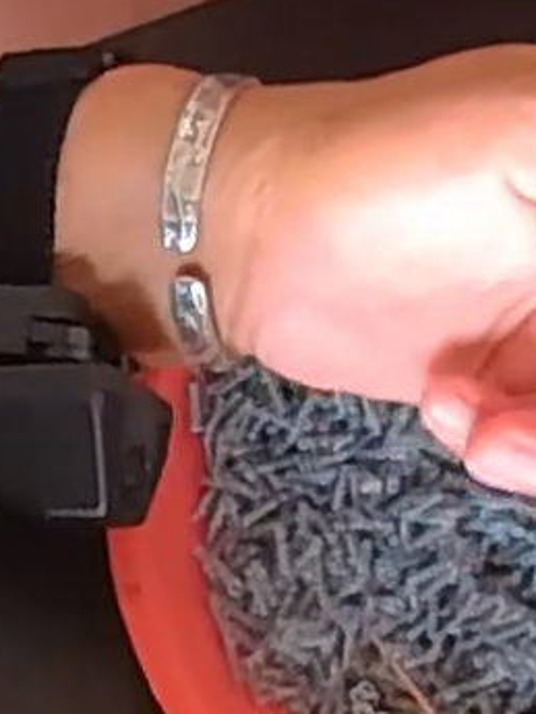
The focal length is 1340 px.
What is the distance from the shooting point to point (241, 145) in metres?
0.254

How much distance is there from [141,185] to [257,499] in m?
0.094

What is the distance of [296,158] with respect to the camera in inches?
9.73

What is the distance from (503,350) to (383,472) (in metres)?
0.060

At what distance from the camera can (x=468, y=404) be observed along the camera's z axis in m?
0.268

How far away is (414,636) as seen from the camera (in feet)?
1.044

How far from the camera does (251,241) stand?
254mm

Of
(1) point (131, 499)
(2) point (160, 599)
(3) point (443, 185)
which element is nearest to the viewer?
(3) point (443, 185)

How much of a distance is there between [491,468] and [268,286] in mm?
55

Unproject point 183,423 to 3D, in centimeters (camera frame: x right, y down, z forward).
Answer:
(-2.1, 1.6, 32.5)

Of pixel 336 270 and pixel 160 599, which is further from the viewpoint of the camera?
pixel 160 599

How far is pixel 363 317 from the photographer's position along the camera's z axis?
0.878 ft

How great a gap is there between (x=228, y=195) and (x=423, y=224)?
3.8 centimetres

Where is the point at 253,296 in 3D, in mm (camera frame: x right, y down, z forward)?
(-3, -12, 261)

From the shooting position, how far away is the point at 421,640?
31.8cm

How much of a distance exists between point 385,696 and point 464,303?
0.328 ft

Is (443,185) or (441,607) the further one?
(441,607)

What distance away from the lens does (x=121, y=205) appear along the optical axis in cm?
26.4

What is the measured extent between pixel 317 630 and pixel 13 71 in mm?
143

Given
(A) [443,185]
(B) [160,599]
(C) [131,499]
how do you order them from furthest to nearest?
(B) [160,599], (C) [131,499], (A) [443,185]

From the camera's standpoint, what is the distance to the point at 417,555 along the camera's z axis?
1.060 feet

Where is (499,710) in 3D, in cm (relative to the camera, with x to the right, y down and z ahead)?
(5.2, 8.0, 31.0)

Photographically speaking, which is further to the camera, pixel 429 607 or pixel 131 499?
pixel 429 607
